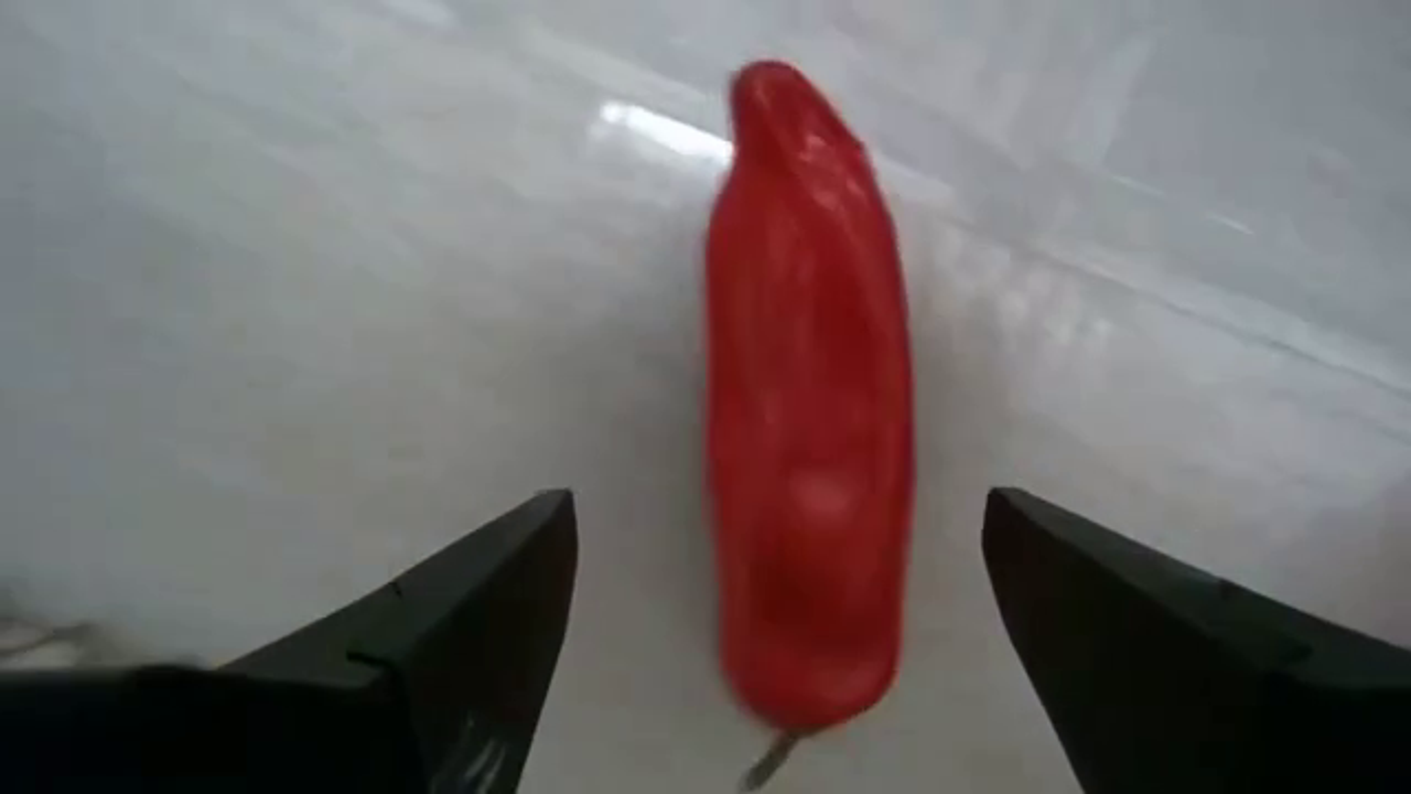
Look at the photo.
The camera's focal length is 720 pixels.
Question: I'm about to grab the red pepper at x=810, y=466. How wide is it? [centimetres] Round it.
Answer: ~4 cm

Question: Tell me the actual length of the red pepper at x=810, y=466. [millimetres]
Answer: ~118 mm

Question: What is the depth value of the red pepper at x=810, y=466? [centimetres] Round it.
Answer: ~12 cm

